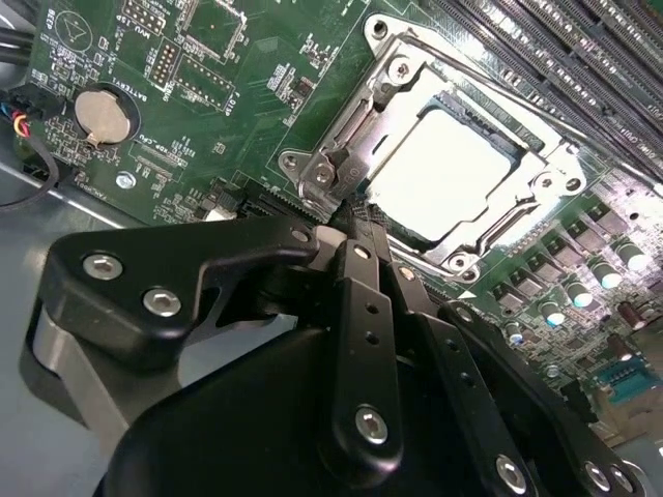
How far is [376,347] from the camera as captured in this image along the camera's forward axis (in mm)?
81

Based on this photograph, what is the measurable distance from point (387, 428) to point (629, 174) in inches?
5.82

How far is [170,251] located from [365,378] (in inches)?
1.78

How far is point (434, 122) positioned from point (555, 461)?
0.339 ft

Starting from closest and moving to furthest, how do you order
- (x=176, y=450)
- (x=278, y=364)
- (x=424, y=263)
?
(x=176, y=450), (x=278, y=364), (x=424, y=263)

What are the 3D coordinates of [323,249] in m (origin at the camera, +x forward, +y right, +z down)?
(0.121, -0.002, 0.001)

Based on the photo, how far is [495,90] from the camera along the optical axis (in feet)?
0.45

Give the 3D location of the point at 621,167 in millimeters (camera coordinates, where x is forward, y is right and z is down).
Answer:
(152, 109, -30)

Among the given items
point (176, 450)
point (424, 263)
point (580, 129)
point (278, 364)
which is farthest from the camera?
point (424, 263)

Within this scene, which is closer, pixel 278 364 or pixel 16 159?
pixel 278 364

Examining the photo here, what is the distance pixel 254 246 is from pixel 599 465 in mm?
84

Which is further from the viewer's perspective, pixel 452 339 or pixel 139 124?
pixel 139 124

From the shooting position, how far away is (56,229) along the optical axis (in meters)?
0.16

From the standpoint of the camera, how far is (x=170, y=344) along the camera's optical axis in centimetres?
6.7

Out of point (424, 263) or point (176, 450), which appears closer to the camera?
point (176, 450)

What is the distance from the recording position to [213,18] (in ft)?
0.44

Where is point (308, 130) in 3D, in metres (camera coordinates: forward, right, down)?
(0.152, -0.008, -0.043)

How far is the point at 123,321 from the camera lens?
0.06m

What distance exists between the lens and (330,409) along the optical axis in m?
0.06

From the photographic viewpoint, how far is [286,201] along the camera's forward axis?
0.17 m

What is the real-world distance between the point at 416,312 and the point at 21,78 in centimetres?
17.9

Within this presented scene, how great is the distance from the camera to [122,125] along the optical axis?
0.15 metres

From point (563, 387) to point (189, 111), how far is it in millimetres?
234
